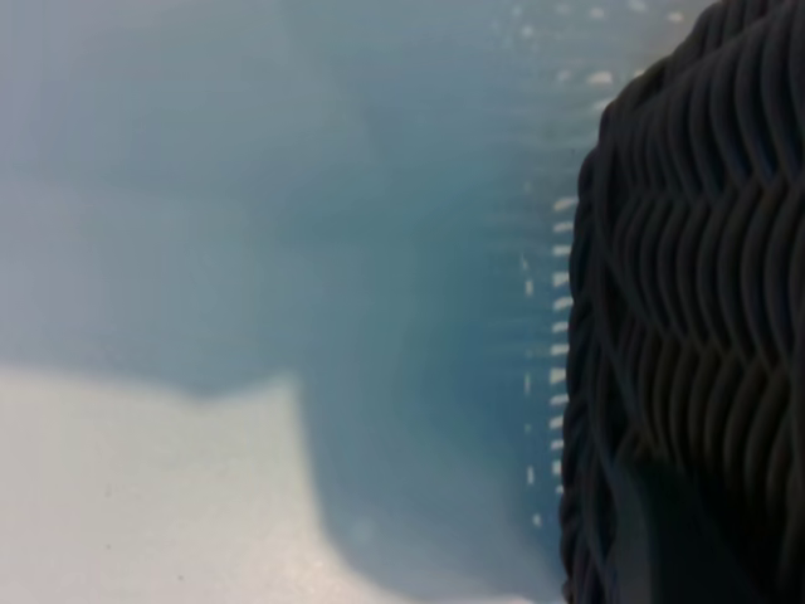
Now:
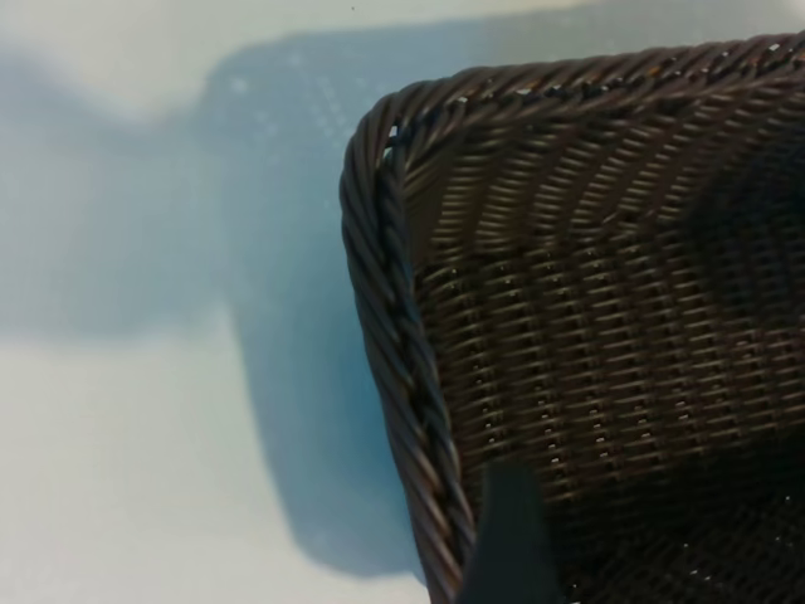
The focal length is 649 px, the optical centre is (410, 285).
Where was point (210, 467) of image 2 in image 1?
[232, 427]
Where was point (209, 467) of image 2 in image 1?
[230, 427]
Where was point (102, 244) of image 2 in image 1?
[94, 58]
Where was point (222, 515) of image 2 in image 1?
[241, 495]
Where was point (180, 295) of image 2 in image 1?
[212, 162]
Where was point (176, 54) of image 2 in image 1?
out of view
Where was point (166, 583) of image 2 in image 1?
[152, 579]
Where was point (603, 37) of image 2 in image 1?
out of view
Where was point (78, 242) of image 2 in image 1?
[54, 47]
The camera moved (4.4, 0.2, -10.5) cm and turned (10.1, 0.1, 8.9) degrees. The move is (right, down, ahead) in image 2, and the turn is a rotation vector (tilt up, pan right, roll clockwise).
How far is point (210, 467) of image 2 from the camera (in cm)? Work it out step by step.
Match in image 1: (232, 427)
Lens distortion: small
With the camera's turn undone = (232, 427) rotated by (-10.1, -0.1, -8.9) degrees = (255, 581)
Parallax in y = 581 - 467 = 114 px
Pixels from centre = 581 - 285 = 296 px
Depth = (focal length * move down - pixels from centre * move ahead) / parallax = (649 * 0.2 - 296 * (-10.5)) / 114 = (129.8 - (-3108)) / 114 = 3237.8 / 114 = 28.4 cm
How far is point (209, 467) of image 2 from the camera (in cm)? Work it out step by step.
Match in image 1: (230, 427)
Lens distortion: small
With the camera's turn undone = (230, 427) rotated by (-10.1, -0.1, -8.9) degrees = (253, 581)
Parallax in y = 581 - 467 = 114 px
Pixels from centre = 581 - 285 = 296 px
Depth = (focal length * move down - pixels from centre * move ahead) / parallax = (649 * 0.2 - 296 * (-10.5)) / 114 = (129.8 - (-3108)) / 114 = 3237.8 / 114 = 28.4 cm
